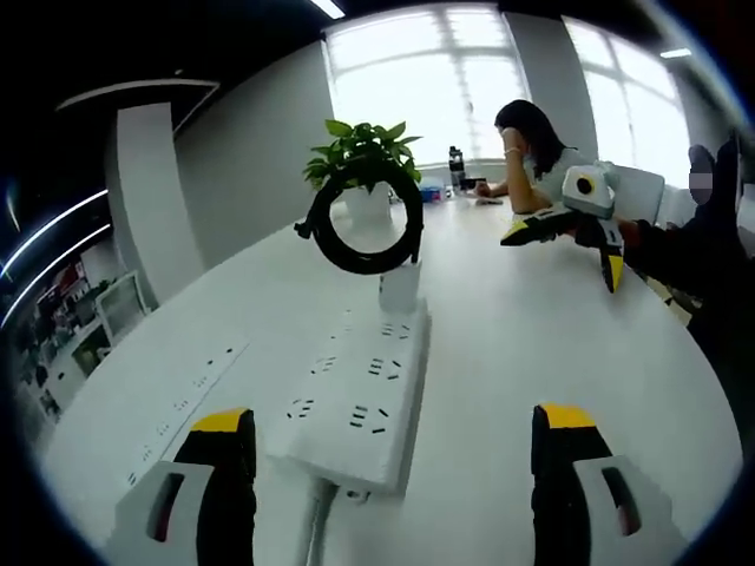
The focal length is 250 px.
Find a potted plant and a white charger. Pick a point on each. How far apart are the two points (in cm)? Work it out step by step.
Potted plant: at (360, 153), depth ~ 64.1 cm
White charger: at (400, 287), depth ~ 22.9 cm
Gap across the image ~ 41.7 cm
Depth gap = 64.1 - 22.9 = 41.2 cm
Distance = sqrt(gap across the image**2 + depth gap**2) = sqrt(41.7**2 + 41.2**2) = 58.6 cm
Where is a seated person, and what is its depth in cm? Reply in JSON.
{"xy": [525, 147], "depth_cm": 58.8}
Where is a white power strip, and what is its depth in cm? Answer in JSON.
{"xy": [360, 395], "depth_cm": 15.3}
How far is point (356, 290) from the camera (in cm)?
36.6
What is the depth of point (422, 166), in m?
1.887
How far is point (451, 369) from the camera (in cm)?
20.3
